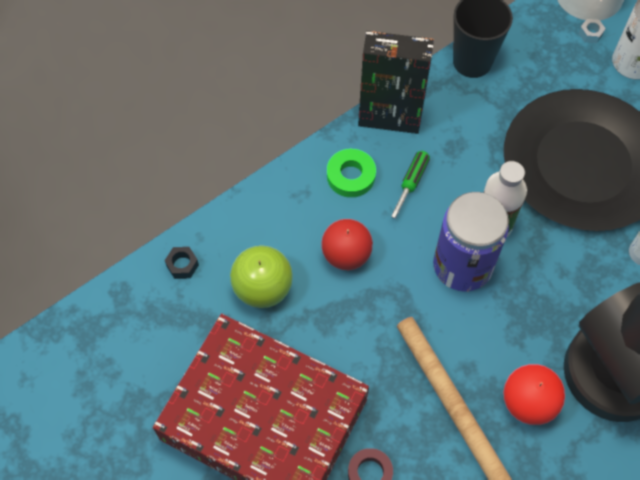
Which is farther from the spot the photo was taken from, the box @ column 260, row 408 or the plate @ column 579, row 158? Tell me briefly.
The plate is the more distant one.
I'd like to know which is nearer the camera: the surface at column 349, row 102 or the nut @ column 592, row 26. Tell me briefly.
The closer one is the nut @ column 592, row 26.
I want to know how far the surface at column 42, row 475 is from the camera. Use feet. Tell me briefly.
Maybe 3.8 feet.
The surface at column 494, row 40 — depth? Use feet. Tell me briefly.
The surface at column 494, row 40 sits about 4.4 feet away.
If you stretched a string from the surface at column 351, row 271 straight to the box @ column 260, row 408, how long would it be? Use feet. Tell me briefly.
They're about 0.8 feet apart.
